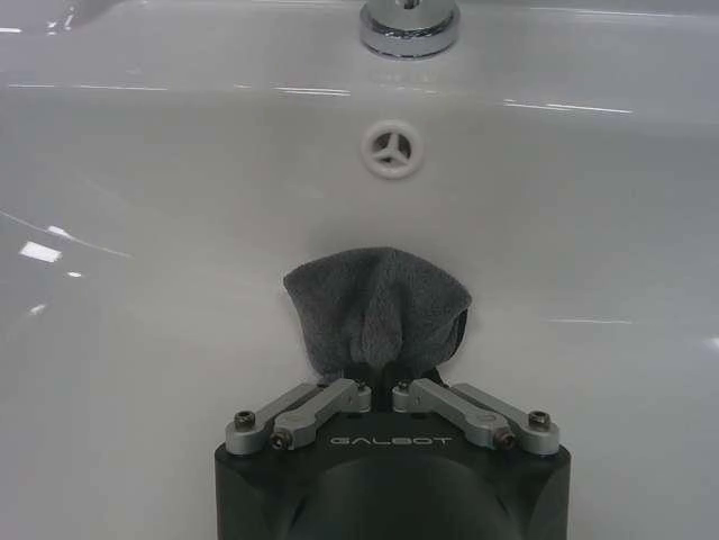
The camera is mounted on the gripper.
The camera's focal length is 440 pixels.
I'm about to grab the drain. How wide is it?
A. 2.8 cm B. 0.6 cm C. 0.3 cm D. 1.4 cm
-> A
